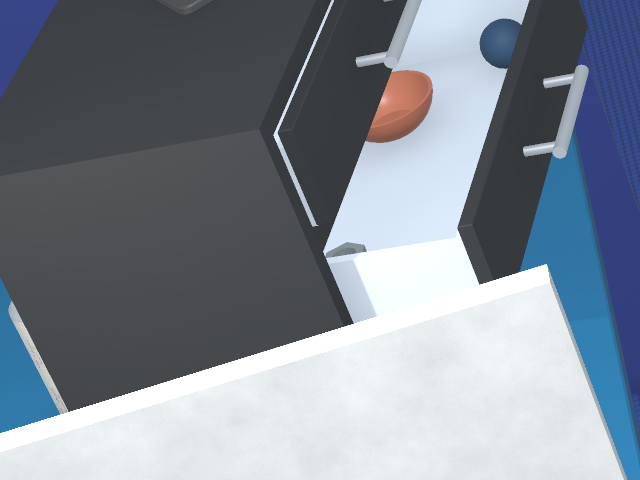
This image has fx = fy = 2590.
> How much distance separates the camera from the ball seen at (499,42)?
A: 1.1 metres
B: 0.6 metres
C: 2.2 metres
C
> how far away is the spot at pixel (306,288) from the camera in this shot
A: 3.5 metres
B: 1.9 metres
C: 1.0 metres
B
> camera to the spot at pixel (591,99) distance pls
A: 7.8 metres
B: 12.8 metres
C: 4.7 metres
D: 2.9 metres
D
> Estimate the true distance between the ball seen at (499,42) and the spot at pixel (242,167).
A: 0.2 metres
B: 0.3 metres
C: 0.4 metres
C
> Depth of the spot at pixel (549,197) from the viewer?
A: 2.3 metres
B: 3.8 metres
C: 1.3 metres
A
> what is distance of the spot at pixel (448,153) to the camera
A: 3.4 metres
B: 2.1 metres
B
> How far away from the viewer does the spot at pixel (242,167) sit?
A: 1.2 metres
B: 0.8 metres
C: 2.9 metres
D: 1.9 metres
D
